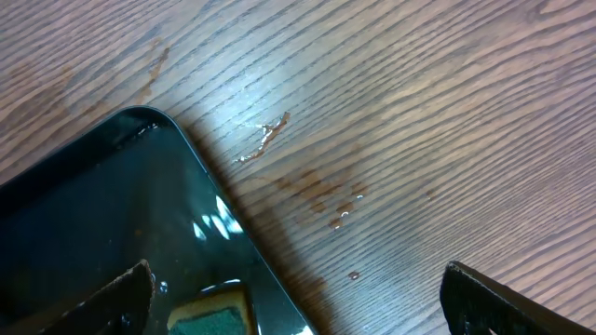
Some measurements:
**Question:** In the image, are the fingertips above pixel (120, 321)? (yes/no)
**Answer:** Yes.

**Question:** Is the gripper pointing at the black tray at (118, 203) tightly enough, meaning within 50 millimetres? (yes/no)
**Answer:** No

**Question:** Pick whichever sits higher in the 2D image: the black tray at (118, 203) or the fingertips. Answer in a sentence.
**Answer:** In the 2D image, the black tray at (118, 203) appears higher than the fingertips.

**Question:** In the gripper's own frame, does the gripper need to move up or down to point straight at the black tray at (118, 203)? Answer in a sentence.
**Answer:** The gripper should go down.

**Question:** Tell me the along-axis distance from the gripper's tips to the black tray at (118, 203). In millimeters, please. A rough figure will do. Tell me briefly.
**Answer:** Looks like 109 millimetres.

